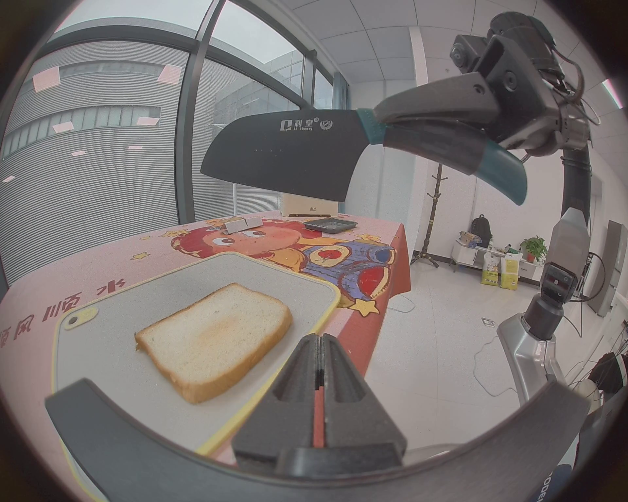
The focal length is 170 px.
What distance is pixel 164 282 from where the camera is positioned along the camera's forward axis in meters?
0.155

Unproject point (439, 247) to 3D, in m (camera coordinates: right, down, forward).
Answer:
(1.977, -0.034, 2.303)

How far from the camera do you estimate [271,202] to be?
1.747 metres

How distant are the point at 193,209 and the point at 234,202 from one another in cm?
41.1

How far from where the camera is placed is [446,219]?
7.000 feet

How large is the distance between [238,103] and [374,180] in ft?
7.275

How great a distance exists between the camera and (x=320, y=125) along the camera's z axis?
0.101 m

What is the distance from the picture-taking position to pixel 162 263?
0.203 meters

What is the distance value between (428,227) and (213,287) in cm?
268.8

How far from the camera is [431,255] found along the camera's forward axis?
2.390 metres

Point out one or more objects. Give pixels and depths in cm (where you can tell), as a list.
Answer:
- black knife (287, 154): 11.4 cm
- grey cutting board (273, 278): 18.8 cm
- dark rectangular plate (331, 225)

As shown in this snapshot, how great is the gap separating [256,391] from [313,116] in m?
0.175

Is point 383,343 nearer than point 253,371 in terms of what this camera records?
No

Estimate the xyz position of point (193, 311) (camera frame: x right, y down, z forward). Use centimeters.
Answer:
(-9.1, 4.7, 10.8)

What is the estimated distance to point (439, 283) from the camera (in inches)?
68.54

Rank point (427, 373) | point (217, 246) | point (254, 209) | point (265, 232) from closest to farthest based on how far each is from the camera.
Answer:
point (217, 246), point (265, 232), point (427, 373), point (254, 209)

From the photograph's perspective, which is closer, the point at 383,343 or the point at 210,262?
the point at 210,262

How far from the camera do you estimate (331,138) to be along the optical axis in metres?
0.101
